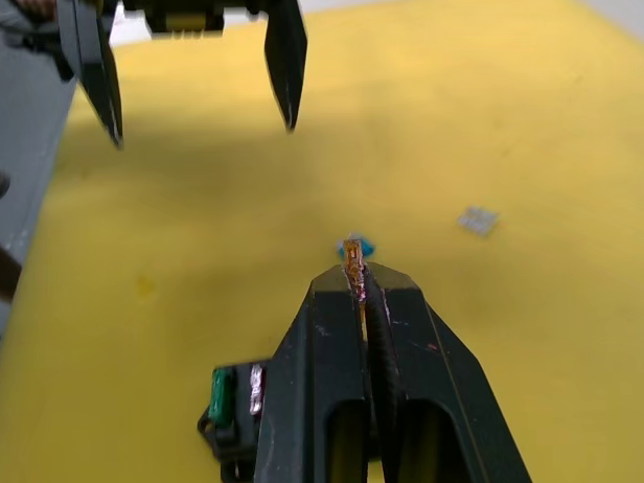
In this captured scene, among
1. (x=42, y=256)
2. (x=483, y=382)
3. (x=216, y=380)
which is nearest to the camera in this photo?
(x=483, y=382)

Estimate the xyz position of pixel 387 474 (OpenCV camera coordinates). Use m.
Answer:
(0.011, 0.038, 0.067)

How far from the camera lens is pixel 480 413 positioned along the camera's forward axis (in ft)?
0.197

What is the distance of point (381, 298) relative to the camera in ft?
0.248

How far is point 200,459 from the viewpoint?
0.174 metres

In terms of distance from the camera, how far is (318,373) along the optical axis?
0.199ft

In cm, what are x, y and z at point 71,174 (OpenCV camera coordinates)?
(-18.1, -4.9, 29.2)

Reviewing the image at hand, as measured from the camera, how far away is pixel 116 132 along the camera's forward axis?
6.01 inches

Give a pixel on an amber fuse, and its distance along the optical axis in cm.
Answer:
(353,253), 11.3 cm

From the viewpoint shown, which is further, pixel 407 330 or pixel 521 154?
pixel 521 154

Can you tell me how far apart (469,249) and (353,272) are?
167 millimetres

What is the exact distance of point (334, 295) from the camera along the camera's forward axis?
0.074m

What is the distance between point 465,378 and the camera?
63mm

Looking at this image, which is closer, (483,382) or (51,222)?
(483,382)

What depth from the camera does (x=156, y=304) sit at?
0.221 metres

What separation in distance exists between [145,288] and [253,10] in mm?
154

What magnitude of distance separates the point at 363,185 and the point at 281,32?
0.382 ft

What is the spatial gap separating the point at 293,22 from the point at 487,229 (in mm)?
157
